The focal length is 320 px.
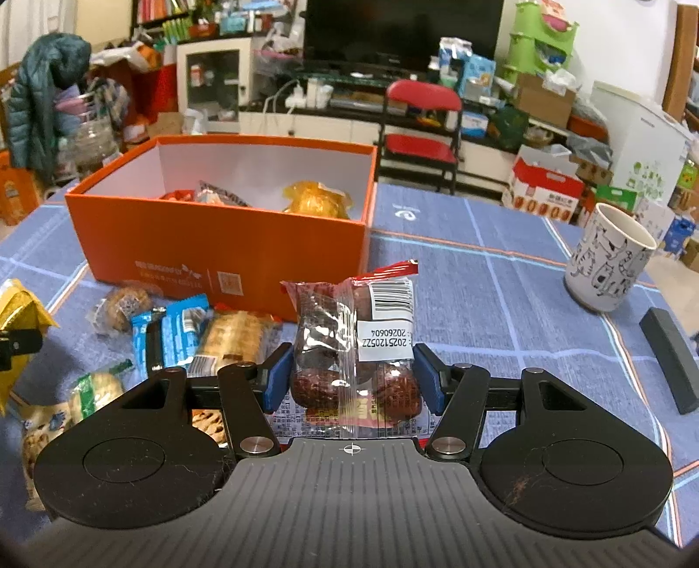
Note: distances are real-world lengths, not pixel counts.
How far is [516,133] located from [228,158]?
1.344 meters

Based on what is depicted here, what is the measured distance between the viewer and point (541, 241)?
437mm

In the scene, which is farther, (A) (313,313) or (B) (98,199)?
(B) (98,199)

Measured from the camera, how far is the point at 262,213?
0.205 meters

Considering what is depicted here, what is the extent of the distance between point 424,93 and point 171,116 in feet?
4.064

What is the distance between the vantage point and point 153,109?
4.643ft

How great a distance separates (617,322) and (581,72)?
199.2cm

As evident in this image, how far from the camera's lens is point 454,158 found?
115.7cm

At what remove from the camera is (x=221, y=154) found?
35.2 cm

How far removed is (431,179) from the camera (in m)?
1.496

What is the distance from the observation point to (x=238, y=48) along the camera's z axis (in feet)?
4.256

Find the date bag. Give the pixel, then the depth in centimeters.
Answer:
(356, 350), 12.5 centimeters

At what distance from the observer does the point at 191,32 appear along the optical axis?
1.264m

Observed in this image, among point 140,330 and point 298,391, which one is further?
point 140,330

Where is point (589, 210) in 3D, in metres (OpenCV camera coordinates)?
(1.155, -0.314, 1.300)

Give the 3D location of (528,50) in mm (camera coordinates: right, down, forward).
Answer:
(931, -1207, 1269)

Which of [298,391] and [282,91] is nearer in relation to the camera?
[298,391]

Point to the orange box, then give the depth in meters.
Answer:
(227, 245), 0.224 meters

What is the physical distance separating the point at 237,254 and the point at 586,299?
0.375m
